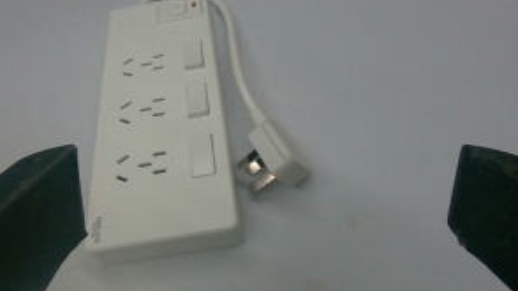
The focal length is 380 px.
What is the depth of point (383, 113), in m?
0.261
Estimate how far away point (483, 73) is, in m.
0.269
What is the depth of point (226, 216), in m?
0.207
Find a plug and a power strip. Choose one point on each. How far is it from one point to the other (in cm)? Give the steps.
Plug: pixel (273, 163), depth ~ 21.4 cm
Power strip: pixel (162, 200), depth ~ 21.8 cm
Gap in the image plane ~ 6.6 cm
Depth gap = 21.8 - 21.4 = 0.4 cm
Distance = sqrt(gap in the image plane**2 + depth gap**2) = sqrt(6.6**2 + 0.4**2) = 6.6 cm
